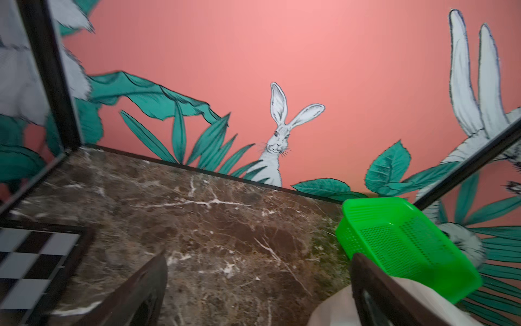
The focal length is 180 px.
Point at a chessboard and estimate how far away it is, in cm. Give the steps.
Position in the image: (42, 250)
Endpoints: (46, 224), (46, 311)
Size in the image = 311 − 224 = 87 px
Real size ≈ 12.5 cm
Distance from the camera = focal length × real size ÷ size in the image = 180 × 12.5 ÷ 87 = 25.9 cm
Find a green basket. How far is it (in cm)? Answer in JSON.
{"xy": [384, 229], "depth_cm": 65.2}
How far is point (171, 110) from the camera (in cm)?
46.6
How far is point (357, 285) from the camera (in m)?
0.086
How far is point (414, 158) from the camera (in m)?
0.633
